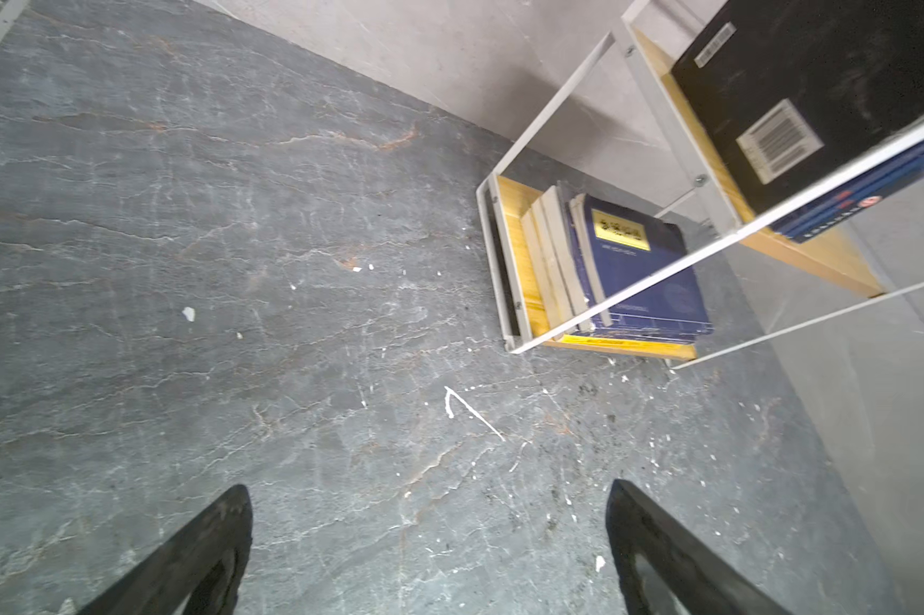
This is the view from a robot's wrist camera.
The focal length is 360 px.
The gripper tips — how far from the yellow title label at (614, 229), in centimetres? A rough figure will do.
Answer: 35 centimetres
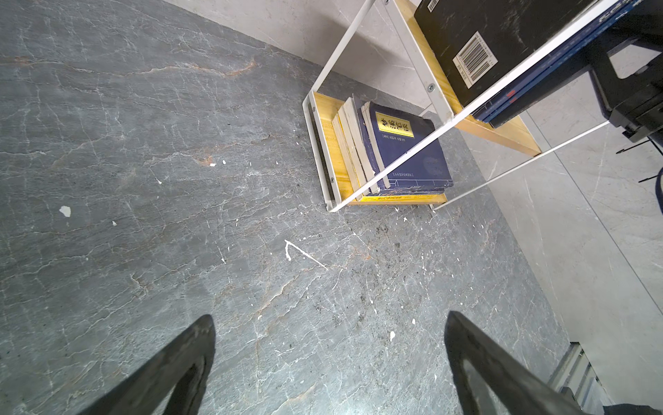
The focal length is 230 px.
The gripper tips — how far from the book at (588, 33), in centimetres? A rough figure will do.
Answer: 27 centimetres
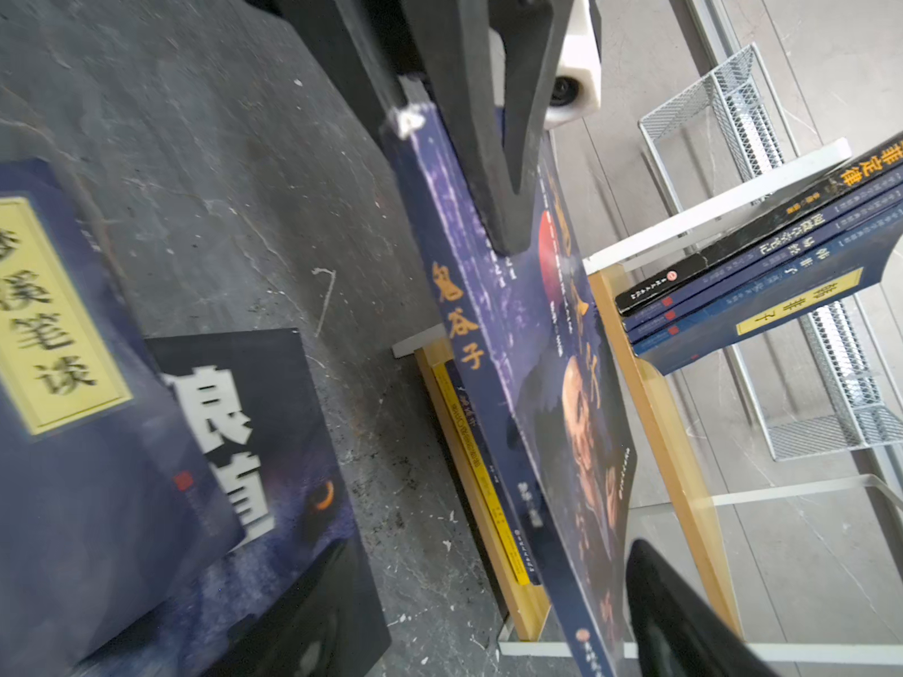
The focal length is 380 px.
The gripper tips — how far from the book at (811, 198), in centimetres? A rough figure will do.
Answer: 27 centimetres
